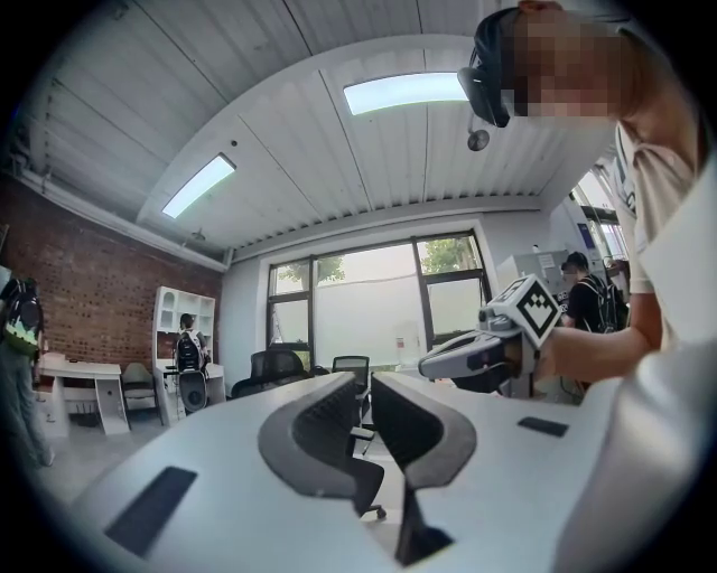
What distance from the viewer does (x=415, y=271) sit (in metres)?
2.477

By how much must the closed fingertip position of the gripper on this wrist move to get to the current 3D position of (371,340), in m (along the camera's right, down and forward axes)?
(0.126, 0.759, 2.319)

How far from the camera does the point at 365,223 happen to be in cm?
236.1

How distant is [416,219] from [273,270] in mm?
2750

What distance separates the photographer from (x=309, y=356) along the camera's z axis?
2573mm

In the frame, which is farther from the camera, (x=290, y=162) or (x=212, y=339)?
(x=212, y=339)

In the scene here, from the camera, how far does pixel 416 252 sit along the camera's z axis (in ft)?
8.089

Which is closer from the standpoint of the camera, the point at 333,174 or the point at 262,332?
the point at 333,174

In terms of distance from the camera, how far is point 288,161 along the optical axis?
1469 millimetres

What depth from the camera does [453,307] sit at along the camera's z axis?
2228 millimetres

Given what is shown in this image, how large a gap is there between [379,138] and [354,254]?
5.789 ft

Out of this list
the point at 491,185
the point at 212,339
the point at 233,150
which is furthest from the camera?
the point at 212,339

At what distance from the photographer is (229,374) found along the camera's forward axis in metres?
2.515

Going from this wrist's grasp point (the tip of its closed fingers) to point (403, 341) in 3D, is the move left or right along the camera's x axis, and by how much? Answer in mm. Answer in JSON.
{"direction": "right", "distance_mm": 441}

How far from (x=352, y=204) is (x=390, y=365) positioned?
2.367 meters

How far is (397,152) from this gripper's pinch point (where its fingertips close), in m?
2.033

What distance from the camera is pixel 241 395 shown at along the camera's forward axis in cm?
67.0

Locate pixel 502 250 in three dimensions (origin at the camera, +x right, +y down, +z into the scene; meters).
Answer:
(1.874, -0.483, 1.856)

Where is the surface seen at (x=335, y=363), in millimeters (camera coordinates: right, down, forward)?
(-358, 1036, 2133)

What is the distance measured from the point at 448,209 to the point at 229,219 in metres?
3.284

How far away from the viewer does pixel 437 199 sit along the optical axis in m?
2.165

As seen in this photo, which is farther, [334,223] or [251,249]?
[251,249]

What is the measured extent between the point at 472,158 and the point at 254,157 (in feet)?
7.766

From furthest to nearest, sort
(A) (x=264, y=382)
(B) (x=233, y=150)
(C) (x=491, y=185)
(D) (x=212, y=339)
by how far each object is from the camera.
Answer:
(D) (x=212, y=339)
(C) (x=491, y=185)
(B) (x=233, y=150)
(A) (x=264, y=382)

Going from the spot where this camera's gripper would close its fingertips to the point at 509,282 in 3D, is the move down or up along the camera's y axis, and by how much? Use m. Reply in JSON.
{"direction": "up", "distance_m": 0.093}

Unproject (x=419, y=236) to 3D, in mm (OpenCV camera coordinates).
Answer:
(902, -782, 2532)

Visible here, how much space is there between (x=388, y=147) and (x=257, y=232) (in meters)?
2.440
